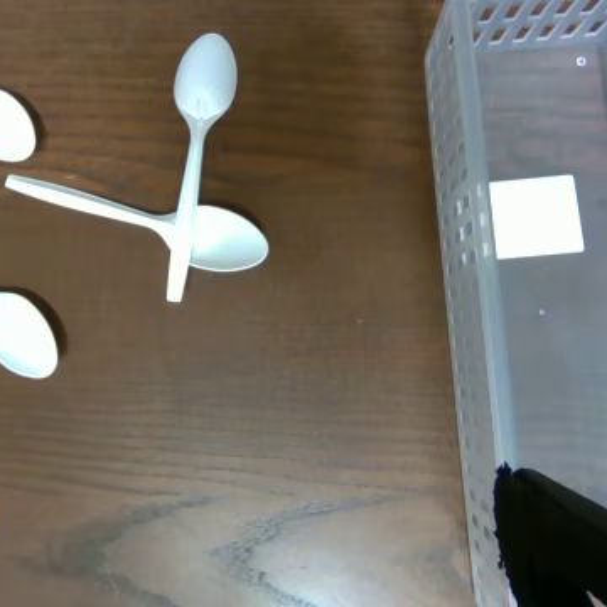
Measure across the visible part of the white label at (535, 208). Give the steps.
Physical size ≈ 4.4 cm
Edges: (533, 180), (540, 255)
Size in pixels = √((540 − 533)² + (255 − 180)²) = 75 px
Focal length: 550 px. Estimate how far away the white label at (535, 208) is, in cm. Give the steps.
Depth = focal length × physical size / size in pixels = 550 × 4.4 / 75 = 32.3 cm
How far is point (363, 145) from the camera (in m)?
0.324
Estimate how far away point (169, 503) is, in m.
0.315
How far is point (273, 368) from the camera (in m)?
0.317
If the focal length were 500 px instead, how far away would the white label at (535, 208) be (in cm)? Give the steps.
Depth = focal length × physical size / size in pixels = 500 × 4.4 / 75 = 29.3 cm
